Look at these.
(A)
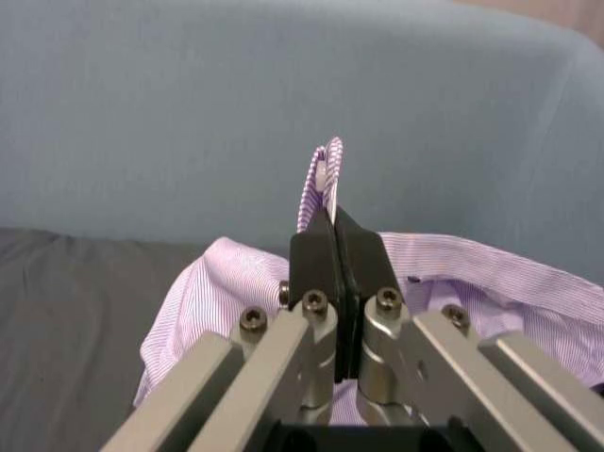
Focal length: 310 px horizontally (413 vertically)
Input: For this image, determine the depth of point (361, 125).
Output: 58.0 centimeters
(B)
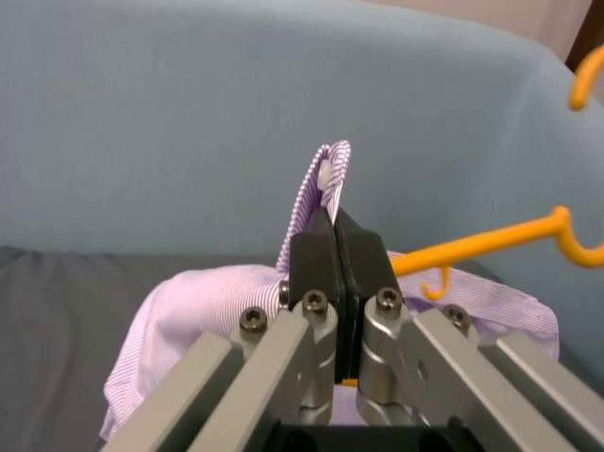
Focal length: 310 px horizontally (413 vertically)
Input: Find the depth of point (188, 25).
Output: 47.6 centimeters
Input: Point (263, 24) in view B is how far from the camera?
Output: 49.2 centimeters
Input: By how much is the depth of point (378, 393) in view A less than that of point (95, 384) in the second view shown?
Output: 27.3 centimeters
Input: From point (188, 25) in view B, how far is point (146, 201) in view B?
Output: 25.2 centimeters
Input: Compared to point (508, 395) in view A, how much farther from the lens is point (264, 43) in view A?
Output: 44.8 centimeters
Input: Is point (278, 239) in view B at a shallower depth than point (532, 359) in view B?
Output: nope
